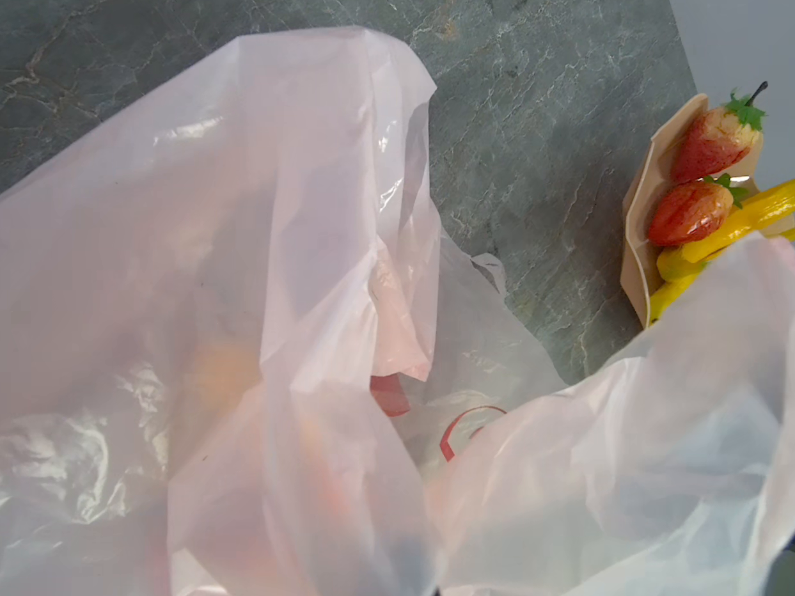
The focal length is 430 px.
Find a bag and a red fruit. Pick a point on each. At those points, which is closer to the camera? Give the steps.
Bag: pixel (100, 487), depth: about 22.1 cm
Red fruit: pixel (696, 204), depth: about 39.4 cm
Depths: 22.1 < 39.4
Closer: bag
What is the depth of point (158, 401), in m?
0.237
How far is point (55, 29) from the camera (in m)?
0.226
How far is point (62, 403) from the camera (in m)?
0.219
